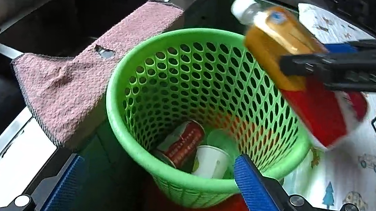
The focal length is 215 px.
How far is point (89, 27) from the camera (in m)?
0.69
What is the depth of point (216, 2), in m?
0.69
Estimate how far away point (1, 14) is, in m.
0.48
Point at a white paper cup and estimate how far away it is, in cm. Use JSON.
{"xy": [210, 161], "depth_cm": 38.5}
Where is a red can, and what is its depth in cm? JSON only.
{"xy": [183, 142], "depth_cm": 41.0}
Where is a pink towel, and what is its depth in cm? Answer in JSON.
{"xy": [89, 76], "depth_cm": 30.5}
